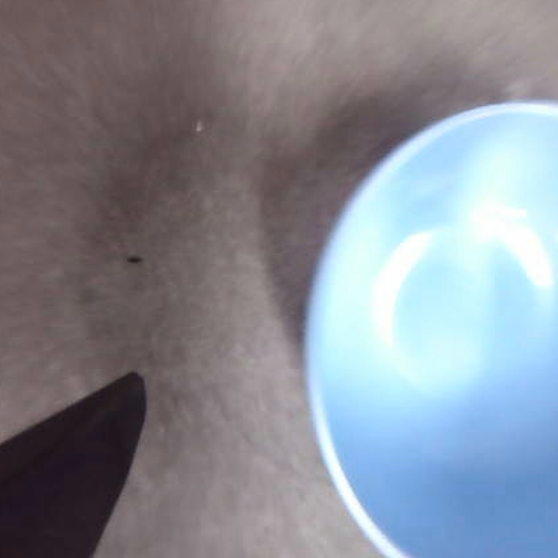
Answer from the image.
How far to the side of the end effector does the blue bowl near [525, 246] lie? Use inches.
Right by 2.2 in.

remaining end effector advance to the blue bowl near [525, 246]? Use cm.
9.6 cm.

